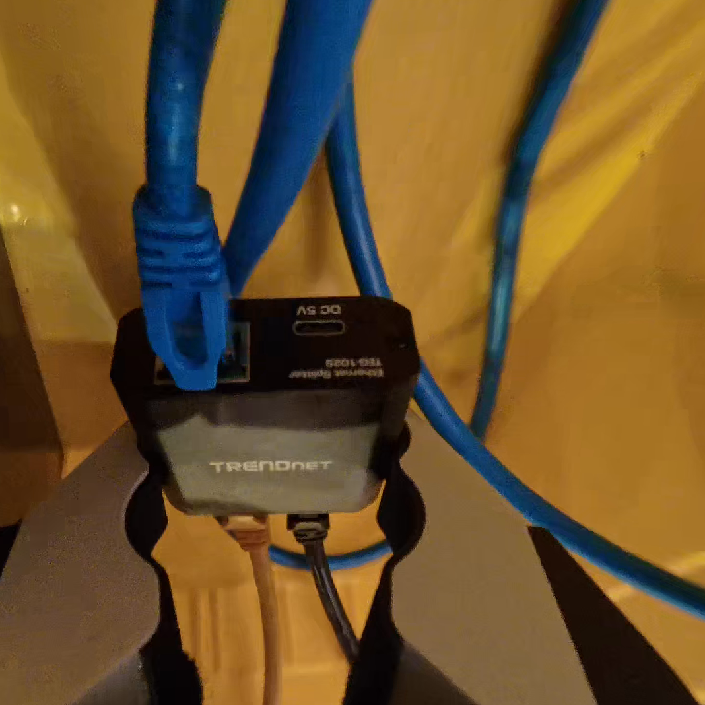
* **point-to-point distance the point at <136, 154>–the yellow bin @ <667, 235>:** 4.6in.
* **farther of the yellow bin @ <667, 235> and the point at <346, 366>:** The yellow bin @ <667, 235>.
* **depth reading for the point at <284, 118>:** 2.2in.
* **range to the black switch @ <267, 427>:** 3.8in.
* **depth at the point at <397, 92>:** 4.6in.
